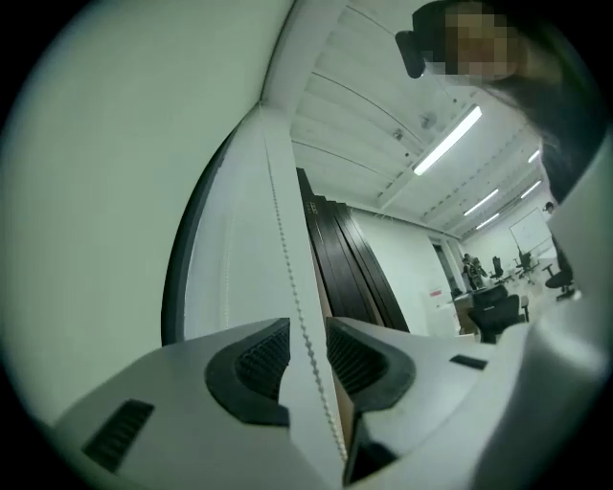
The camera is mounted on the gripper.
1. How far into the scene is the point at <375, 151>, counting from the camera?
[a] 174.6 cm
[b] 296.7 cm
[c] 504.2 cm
a
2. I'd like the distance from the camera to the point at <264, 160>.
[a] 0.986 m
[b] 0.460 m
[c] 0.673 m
b
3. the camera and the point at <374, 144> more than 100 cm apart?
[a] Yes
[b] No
a
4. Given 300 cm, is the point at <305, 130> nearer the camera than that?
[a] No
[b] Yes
b
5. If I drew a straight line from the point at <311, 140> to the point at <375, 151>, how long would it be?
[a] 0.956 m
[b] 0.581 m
a
